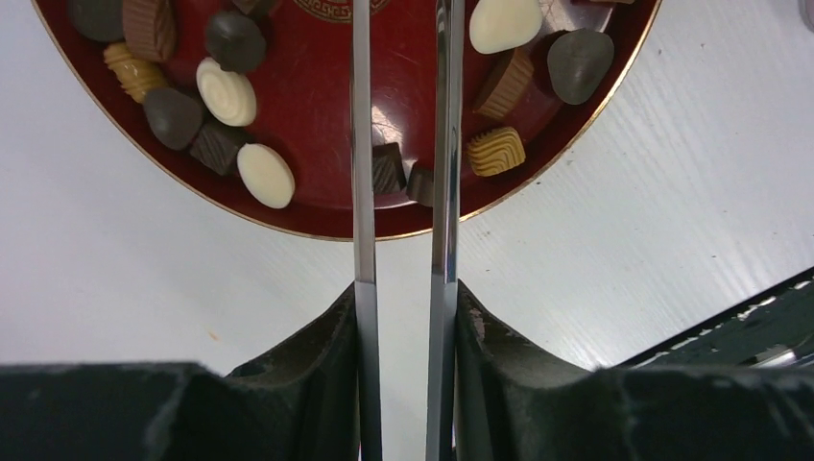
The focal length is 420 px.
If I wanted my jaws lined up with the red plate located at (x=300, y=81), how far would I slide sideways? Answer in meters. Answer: 0.060 meters to the left.
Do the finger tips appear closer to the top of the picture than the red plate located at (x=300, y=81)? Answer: No.
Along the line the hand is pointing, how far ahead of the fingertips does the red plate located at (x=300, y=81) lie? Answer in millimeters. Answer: 132 millimeters.
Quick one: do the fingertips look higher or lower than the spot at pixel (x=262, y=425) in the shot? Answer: Higher.
